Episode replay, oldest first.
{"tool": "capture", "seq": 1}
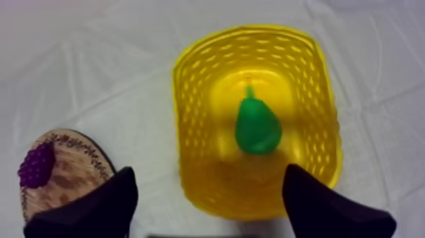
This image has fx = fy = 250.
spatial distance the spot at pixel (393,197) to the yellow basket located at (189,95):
35.5 cm.
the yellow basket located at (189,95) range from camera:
31.7 cm.
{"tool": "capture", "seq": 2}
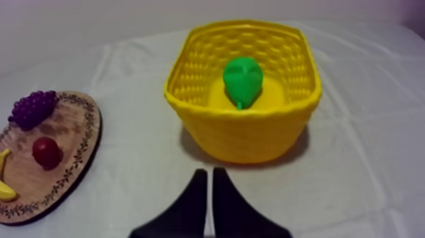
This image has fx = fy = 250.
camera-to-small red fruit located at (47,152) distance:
31.3 cm.
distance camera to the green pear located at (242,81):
36.6 cm.
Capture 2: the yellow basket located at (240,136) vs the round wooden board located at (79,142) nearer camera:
The yellow basket.
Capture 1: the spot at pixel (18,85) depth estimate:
45.7 cm.
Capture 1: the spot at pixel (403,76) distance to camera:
33.6 cm.
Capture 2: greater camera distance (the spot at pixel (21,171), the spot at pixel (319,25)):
The spot at pixel (319,25).
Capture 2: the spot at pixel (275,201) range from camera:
27.8 cm.
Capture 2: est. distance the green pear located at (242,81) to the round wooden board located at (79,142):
28.0 cm.
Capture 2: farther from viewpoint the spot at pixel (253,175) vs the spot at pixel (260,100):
The spot at pixel (260,100).
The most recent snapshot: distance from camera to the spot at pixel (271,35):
38.8 cm.
